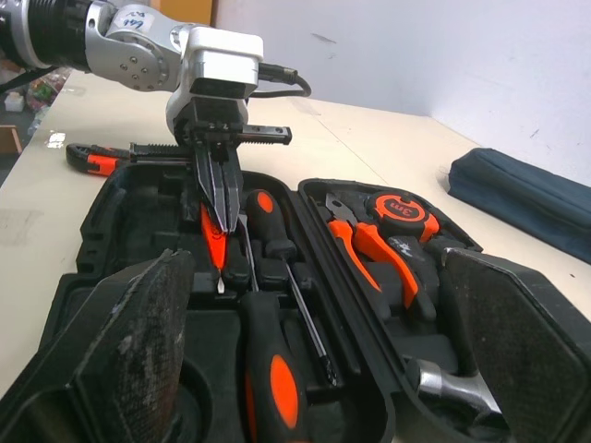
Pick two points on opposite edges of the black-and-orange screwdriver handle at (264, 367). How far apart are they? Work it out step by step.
Real size ~ 2.2 cm
Opposite edges: (246, 369), (295, 366)
Size in the image = sqrt((295 - 246)**2 + (369 - 366)**2) = 49 px
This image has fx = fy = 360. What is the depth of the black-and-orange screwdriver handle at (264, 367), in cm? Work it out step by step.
Distance = focal length * real size / size in the image = 360 * 2.2 / 49 = 16.2 cm
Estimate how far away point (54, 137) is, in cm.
35.5
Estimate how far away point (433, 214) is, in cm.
33.5
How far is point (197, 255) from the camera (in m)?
0.220
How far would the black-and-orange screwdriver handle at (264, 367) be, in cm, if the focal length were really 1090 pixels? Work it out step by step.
Distance = focal length * real size / size in the image = 1090 * 2.2 / 49 = 48.9 cm
